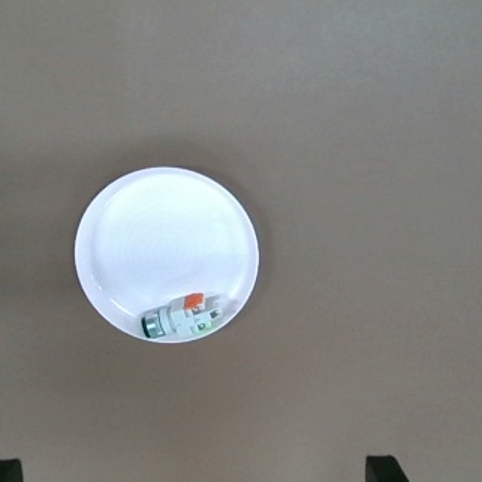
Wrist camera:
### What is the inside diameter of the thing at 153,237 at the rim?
17.0 centimetres.

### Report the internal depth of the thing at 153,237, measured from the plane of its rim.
1.2 centimetres.

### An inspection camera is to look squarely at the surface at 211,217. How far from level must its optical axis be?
86°.

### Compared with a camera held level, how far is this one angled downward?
75°.

